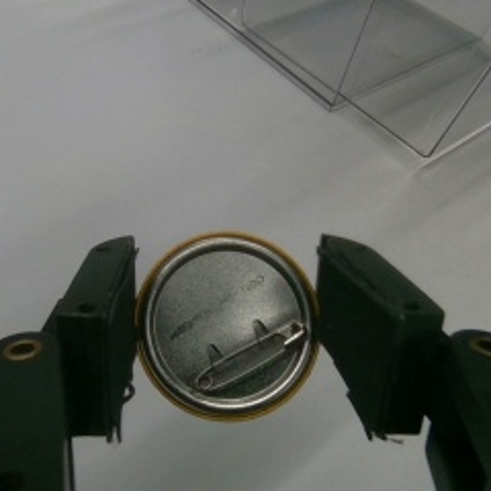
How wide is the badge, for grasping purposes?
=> ~38 millimetres
